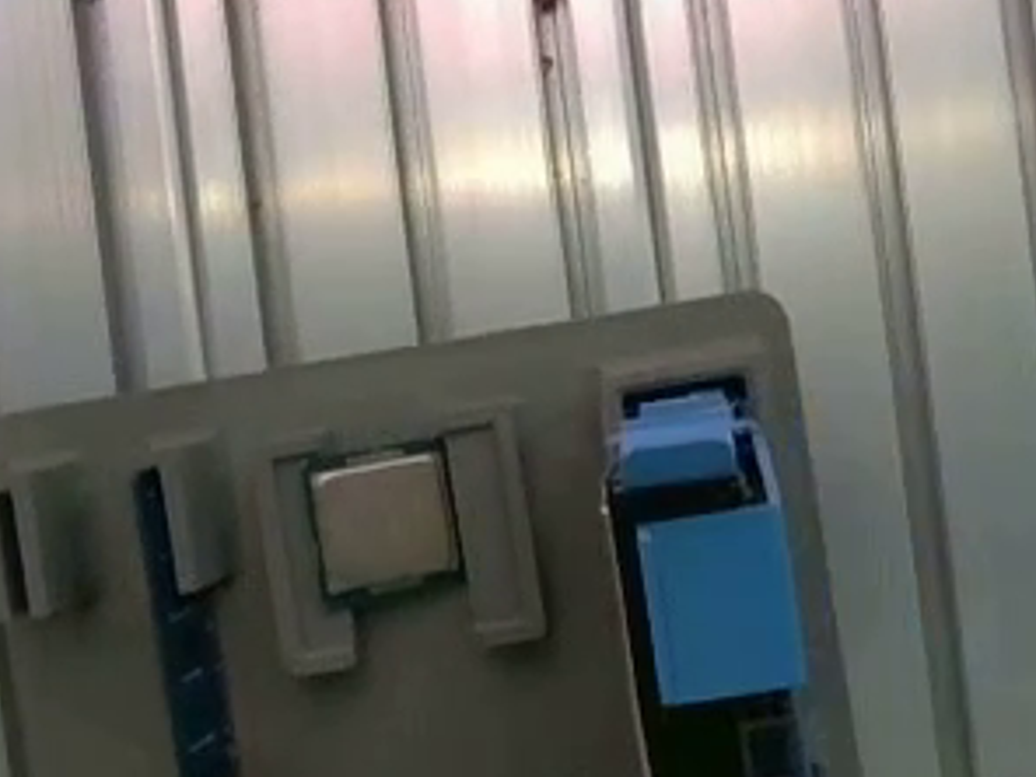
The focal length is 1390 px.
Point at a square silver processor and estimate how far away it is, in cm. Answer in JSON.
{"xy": [379, 509], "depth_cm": 34.0}
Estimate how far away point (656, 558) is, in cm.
19.7
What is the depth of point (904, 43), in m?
0.36
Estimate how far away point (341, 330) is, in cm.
35.8
